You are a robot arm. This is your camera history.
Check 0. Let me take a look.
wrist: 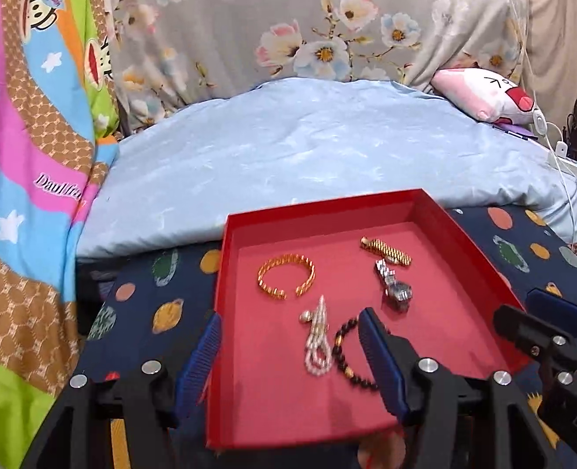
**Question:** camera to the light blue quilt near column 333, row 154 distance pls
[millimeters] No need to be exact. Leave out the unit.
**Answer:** 446

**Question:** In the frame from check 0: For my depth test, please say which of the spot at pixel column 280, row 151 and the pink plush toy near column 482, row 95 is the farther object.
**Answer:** pink plush toy near column 482, row 95

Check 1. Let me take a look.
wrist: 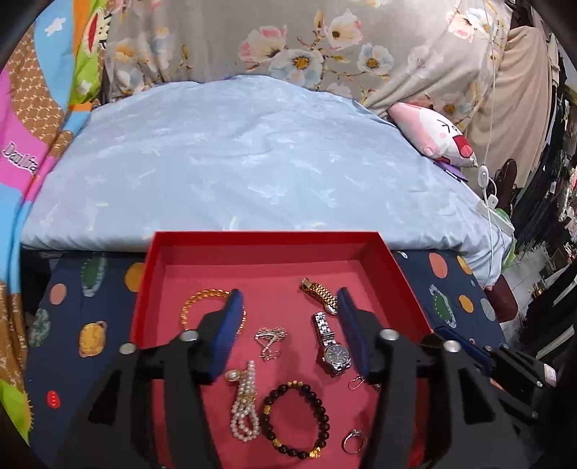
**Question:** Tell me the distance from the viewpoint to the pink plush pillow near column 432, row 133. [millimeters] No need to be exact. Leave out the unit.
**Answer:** 664

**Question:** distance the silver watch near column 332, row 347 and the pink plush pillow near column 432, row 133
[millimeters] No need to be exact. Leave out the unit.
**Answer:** 868

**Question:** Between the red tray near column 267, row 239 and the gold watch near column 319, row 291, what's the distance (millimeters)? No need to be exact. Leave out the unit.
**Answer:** 74

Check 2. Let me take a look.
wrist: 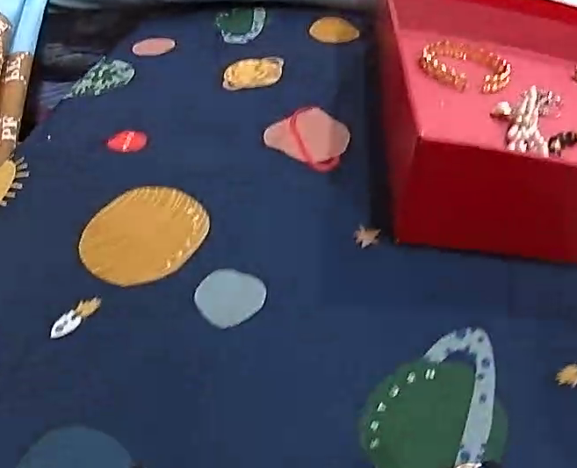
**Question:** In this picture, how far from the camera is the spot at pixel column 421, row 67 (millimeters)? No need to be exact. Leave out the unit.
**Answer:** 327

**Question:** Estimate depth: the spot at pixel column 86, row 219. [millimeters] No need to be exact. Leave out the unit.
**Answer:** 215

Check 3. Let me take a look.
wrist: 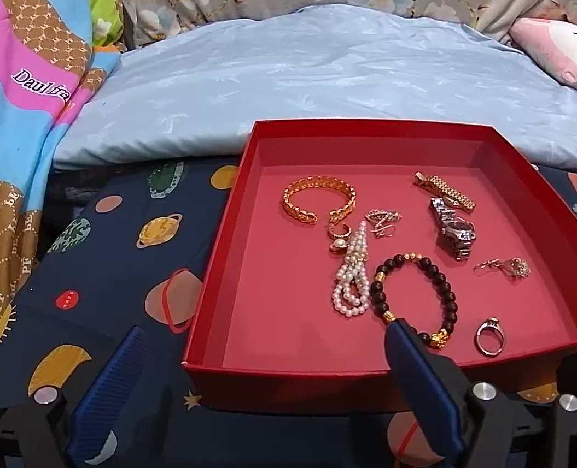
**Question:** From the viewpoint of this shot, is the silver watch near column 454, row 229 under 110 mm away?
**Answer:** No.

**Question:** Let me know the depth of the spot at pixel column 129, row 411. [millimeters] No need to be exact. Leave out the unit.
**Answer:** 145

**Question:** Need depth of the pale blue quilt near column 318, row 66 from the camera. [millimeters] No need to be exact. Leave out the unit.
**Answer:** 490

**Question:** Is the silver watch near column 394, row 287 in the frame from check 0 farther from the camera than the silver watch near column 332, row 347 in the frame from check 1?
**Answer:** Yes.

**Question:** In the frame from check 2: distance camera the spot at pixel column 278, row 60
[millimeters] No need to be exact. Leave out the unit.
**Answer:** 327

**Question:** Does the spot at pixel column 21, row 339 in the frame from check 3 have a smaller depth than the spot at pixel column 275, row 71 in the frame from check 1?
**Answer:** Yes.

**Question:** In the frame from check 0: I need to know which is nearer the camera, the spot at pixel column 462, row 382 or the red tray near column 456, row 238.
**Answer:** spot at pixel column 462, row 382

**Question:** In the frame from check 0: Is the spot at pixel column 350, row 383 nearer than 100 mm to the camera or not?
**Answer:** No.

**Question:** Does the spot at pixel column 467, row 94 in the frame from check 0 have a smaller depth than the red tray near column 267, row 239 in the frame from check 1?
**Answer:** No.

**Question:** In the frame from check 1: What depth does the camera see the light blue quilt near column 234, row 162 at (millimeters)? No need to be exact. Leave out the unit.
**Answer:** 316

